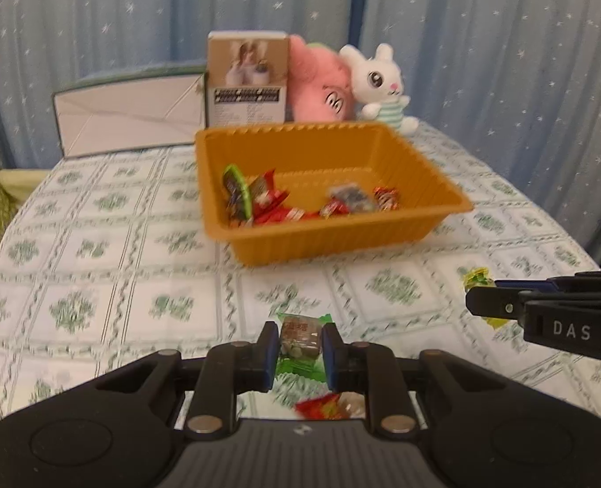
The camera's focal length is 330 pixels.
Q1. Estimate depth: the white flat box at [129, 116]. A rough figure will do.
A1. 46 cm.

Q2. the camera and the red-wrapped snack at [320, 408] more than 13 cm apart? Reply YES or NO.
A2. YES.

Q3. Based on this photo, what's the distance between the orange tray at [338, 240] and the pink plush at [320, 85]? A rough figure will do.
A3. 36 cm.

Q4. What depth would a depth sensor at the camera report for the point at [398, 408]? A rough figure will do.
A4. 6 cm.

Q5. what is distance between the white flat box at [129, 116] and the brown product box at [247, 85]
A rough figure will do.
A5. 20 cm.

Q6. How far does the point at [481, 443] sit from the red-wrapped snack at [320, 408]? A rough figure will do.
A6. 17 cm.

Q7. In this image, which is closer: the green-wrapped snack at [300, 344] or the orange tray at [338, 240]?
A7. The green-wrapped snack.

